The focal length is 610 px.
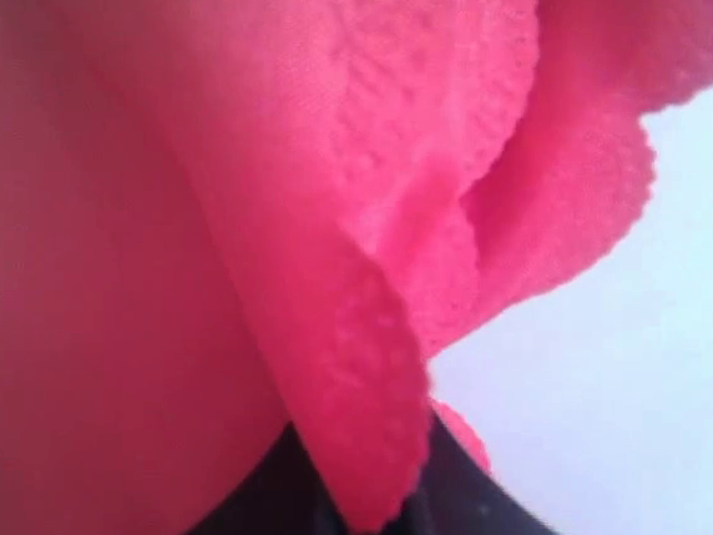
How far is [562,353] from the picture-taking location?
0.512 feet

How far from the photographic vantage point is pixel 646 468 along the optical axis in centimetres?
16.4

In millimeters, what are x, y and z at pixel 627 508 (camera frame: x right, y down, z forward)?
(72, 64, 167)

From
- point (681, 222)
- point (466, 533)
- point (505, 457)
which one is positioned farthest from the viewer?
point (505, 457)

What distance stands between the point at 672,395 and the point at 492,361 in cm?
4.6

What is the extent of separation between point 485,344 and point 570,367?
0.022 meters

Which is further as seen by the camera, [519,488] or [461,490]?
[519,488]

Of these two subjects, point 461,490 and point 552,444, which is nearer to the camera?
point 461,490

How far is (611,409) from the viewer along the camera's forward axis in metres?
0.160

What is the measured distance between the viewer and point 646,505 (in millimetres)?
167

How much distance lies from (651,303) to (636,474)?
48 millimetres

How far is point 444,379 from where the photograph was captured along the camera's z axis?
161 millimetres

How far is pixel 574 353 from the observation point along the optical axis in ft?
0.512

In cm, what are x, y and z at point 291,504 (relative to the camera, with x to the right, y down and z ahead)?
(-0.8, 2.8, 7.4)

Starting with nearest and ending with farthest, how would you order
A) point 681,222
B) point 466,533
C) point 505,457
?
1. point 466,533
2. point 681,222
3. point 505,457

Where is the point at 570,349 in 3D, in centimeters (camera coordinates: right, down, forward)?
(5.4, 2.1, 15.6)

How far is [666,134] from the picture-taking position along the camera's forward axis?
0.138m

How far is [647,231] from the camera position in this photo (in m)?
0.145

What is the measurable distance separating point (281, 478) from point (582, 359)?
0.102 m

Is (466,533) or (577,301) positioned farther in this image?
(577,301)

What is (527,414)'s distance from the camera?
162 millimetres

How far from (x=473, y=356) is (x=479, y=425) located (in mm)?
20

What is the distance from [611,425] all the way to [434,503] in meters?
0.104
